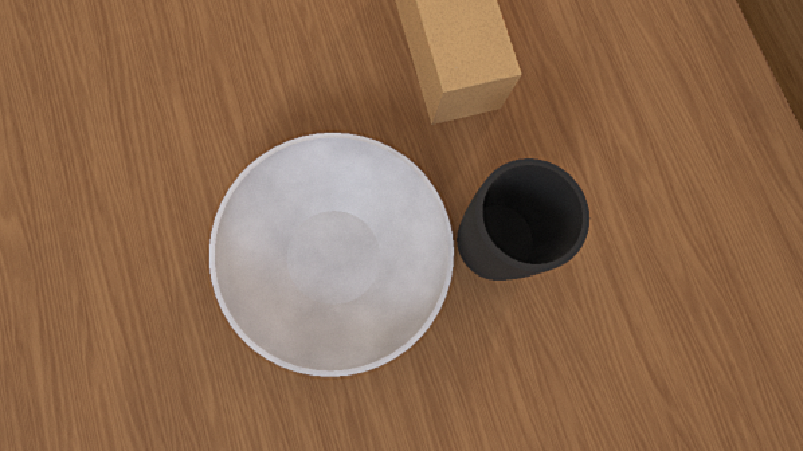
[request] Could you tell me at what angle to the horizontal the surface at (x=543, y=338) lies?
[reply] 0 deg.
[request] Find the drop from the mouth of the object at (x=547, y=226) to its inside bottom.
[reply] 10.5 cm.
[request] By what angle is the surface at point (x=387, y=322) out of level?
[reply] 36 deg.
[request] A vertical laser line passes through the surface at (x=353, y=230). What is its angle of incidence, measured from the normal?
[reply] 0 deg.
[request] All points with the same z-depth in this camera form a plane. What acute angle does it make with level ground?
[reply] 11 deg.
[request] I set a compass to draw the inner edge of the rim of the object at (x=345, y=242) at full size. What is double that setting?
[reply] 16.7 cm.
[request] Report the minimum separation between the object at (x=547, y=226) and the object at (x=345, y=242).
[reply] 0.7 cm.
